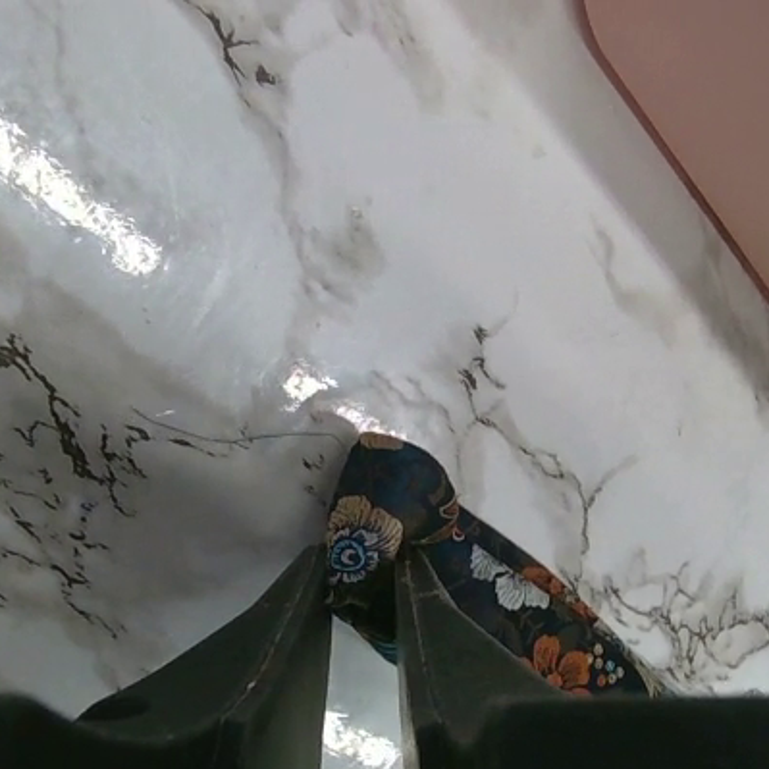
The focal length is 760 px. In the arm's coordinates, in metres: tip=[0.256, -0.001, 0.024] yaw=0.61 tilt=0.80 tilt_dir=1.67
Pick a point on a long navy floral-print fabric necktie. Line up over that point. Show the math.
Long navy floral-print fabric necktie: pixel (394, 502)
Spot straight below the gripper: (360, 566)
Gap right in the image: about 0.006 m
Gap up in the image: about 0.013 m
Image right, in the arm's axes = (cos(yaw), sin(yaw)) = (cos(0.61), sin(0.61)) = (0.820, 0.573)
Image up, in the arm's axes = (-sin(yaw), cos(yaw)) = (-0.573, 0.820)
Move = gap right * image right + gap up * image up = 0.006 * (0.820, 0.573) + 0.013 * (-0.573, 0.820) = (-0.003, 0.014) m
Target = tip + move = (0.256, -0.001) + (-0.003, 0.014) = (0.253, 0.013) m
Distance to move = sqrt((-0.003)^2 + 0.014^2) = 0.014 m
Lined up before the move (within 0.02 m)? 0.014 < 0.02, so yes
